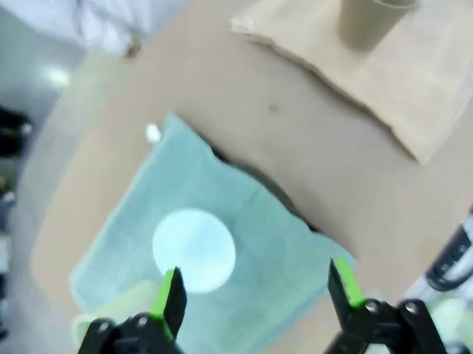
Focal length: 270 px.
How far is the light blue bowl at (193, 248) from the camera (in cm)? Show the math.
Physical span ~ 11.7 cm
Opposite edges: (159, 224), (231, 275)
Span in pixels = sqrt((231 - 159)**2 + (275 - 224)**2) = 88 px
Depth = focal length * physical span / span in pixels = 270 * 11.7 / 88 = 35.9 cm
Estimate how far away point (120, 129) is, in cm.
39.0
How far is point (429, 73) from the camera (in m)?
0.315
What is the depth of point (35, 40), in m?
1.257
